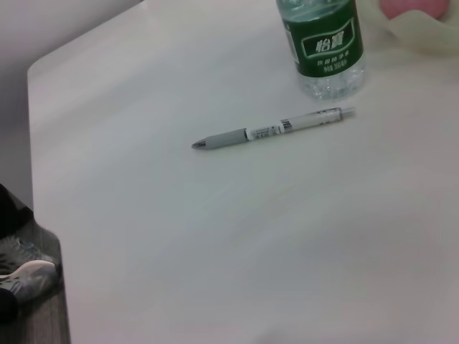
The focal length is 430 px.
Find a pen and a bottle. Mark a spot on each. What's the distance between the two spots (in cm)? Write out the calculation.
Pen: pixel (323, 117), depth ≈ 37.0 cm
Bottle: pixel (323, 28), depth ≈ 33.9 cm
Difference across the image ≈ 6.6 cm
Depth difference = 37.0 − 33.9 = 3.1 cm
Distance = √(difference across the image² + depth difference²) = √(6.6² + 3.1²) = 7.3 cm
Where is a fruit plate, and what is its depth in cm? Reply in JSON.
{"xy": [419, 31], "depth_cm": 35.3}
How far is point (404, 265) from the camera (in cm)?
26.4
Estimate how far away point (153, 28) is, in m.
0.65
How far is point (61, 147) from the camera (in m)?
0.51
